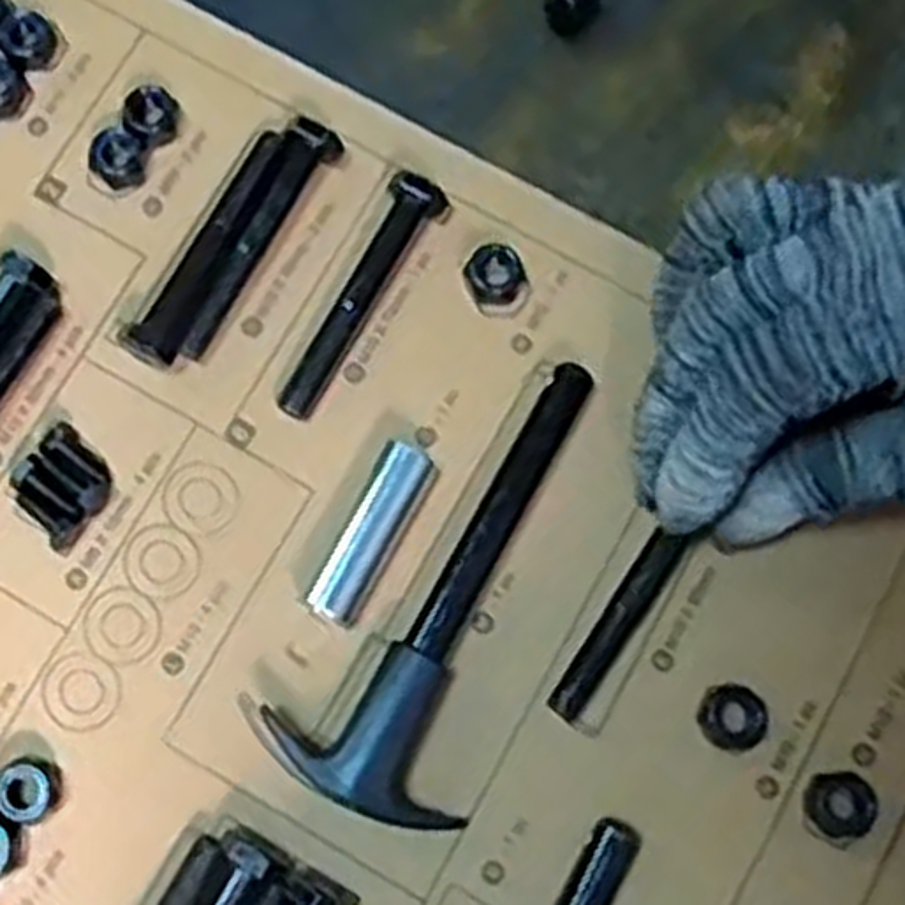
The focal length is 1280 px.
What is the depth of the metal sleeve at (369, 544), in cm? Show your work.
Opposite edges: (419, 443), (325, 621)
Physical size: about 5.4 cm
Apparent size = sqrt((419 - 325)^2 + (621 - 443)^2) = 201 px
Depth = focal length * physical size / apparent size = 1280 * 5.4 / 201 = 34.4 cm
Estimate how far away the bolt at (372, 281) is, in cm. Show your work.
Opposite edges: (427, 180), (279, 409)
Physical size: about 7.6 cm
Apparent size = sqrt((427 - 279)^2 + (409 - 180)^2) = 273 px
Depth = focal length * physical size / apparent size = 1280 * 7.6 / 273 = 35.6 cm
